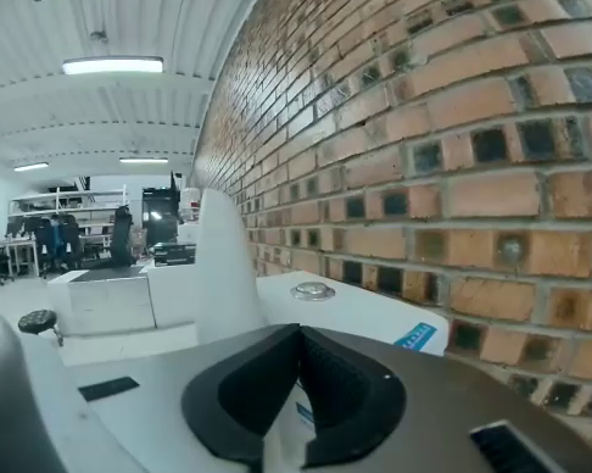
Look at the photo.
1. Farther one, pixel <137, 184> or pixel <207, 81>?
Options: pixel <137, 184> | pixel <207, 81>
pixel <137, 184>
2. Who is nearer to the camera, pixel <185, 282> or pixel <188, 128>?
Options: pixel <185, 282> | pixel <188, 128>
pixel <185, 282>
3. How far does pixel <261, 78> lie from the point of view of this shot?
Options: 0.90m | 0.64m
0.64m
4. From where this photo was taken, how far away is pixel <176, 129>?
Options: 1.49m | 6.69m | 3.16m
3.16m
